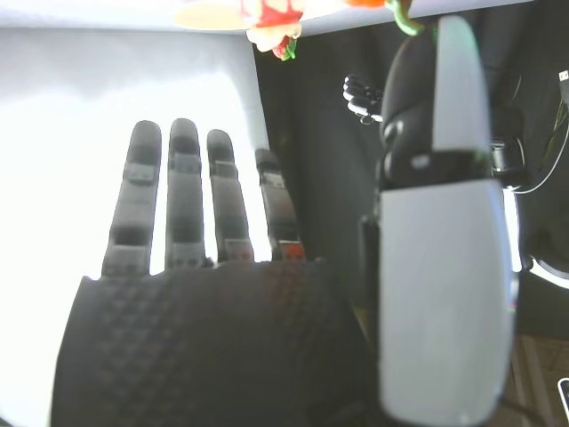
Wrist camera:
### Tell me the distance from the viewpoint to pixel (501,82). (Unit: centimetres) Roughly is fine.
75

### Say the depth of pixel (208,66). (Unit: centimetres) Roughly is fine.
70

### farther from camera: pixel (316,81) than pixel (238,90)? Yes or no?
Yes

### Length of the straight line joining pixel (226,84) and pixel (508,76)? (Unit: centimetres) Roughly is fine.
77

